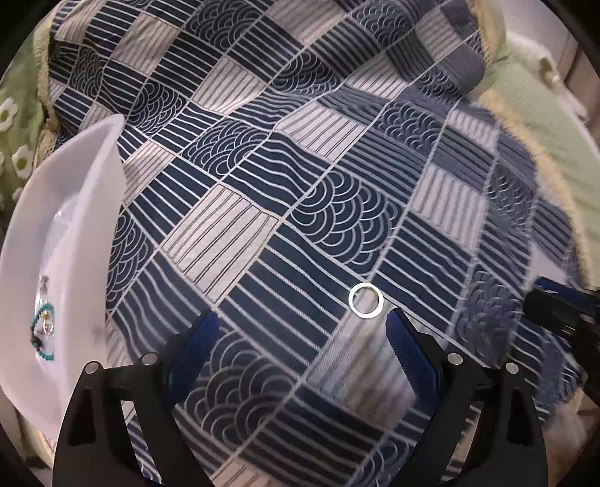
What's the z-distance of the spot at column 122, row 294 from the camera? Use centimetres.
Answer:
Estimated at 14.4 centimetres.
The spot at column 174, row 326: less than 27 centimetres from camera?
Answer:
yep
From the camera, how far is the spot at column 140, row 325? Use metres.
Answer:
I'd estimate 0.135 metres.
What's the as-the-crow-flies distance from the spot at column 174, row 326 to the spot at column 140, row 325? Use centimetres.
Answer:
It's about 3.2 centimetres.
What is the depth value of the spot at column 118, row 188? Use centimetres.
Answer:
It's about 16.8 centimetres away.
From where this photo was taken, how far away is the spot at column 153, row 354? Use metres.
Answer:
I'd say 0.067 metres.
